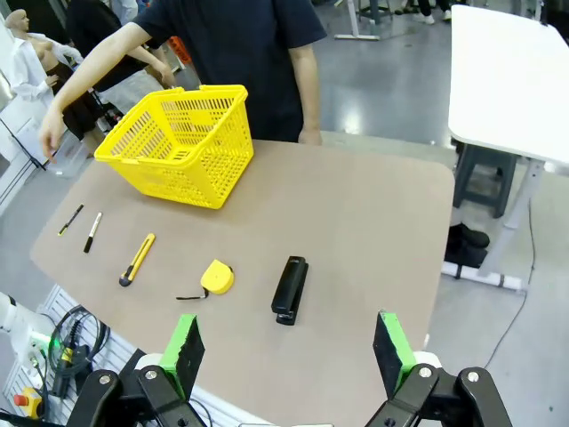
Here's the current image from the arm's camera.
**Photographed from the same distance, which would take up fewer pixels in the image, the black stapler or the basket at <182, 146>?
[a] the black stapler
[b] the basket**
[a] the black stapler

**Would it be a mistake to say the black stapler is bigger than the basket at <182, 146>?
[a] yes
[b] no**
[a] yes

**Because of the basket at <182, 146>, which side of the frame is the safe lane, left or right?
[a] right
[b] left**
[a] right

